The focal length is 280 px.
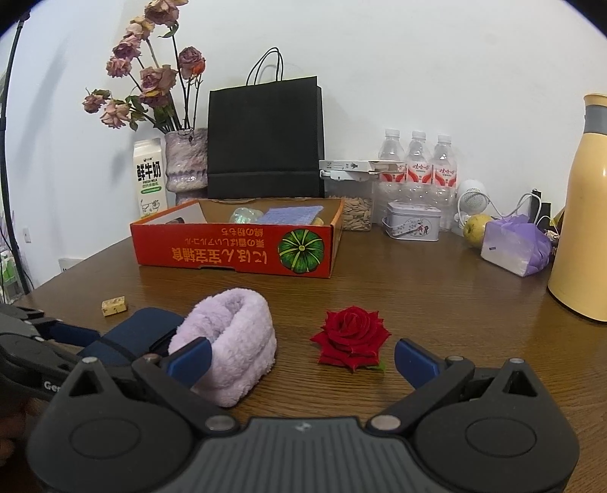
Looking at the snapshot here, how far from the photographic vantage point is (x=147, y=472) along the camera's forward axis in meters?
0.04

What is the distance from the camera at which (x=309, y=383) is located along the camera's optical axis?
19.8 cm

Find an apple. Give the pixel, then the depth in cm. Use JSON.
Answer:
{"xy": [476, 229], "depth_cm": 45.3}

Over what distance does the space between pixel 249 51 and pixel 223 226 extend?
0.54 metres

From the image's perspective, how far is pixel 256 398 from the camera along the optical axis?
18.3 centimetres

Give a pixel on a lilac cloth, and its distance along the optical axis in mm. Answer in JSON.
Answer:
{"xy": [292, 214], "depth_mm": 444}

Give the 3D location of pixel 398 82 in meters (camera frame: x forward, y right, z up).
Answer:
(0.519, 0.219, 0.445)

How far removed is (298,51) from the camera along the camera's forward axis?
0.53 metres

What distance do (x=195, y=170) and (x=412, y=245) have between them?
1.613 ft

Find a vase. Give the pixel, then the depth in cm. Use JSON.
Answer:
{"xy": [186, 163], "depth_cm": 56.5}

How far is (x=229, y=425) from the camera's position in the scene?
2.17 inches

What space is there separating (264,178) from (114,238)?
0.67m

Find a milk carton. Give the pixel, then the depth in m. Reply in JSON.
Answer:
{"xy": [150, 178], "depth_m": 0.562}

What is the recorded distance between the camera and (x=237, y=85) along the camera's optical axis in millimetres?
586

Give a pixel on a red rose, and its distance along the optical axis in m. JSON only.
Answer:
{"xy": [350, 337], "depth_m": 0.201}

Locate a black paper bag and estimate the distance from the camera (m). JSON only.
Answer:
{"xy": [266, 140], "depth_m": 0.531}

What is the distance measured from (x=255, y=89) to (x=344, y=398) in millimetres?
582

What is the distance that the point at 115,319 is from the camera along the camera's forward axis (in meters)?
0.27

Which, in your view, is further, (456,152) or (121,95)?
(121,95)

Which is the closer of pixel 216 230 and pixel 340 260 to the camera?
pixel 216 230

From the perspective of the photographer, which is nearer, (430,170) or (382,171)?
(382,171)

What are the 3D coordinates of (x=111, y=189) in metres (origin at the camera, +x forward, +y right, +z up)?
(0.767, -0.658, 0.290)

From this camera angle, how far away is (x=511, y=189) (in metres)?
0.55
